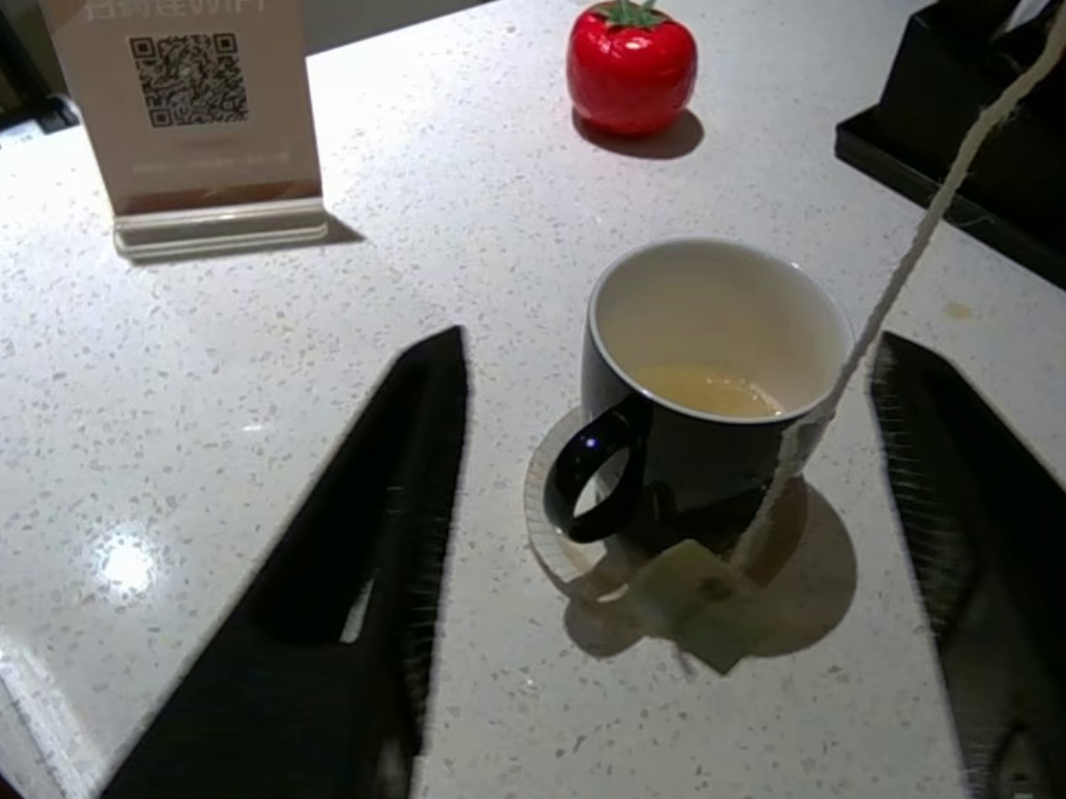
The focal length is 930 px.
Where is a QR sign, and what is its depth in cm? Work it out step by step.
Pixel: (189, 69)
Endpoints: (141, 82), (243, 76)
Span in pixels = √((243 - 141)² + (82 - 76)²) = 102 px
Physical span ≈ 4.4 cm
Distance = focal length · physical span / span in pixels = 930 · 4.4 / 102 = 40.1 cm
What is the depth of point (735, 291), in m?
0.355
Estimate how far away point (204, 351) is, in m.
0.414
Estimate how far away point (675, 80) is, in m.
0.529
